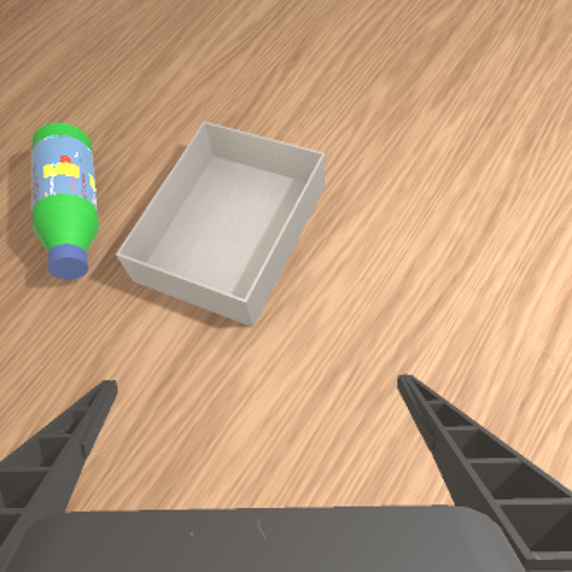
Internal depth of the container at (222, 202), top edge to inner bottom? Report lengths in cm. 3.8
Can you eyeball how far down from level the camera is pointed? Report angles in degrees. 60
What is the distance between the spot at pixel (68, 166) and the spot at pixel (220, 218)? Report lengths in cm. 13.1
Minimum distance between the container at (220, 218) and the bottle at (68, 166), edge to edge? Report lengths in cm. 3.0
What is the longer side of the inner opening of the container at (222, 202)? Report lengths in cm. 14.0
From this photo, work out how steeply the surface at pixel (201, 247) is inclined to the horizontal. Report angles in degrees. 0
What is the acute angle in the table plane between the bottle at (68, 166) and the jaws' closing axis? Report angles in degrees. 79
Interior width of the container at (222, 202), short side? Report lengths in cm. 10.6
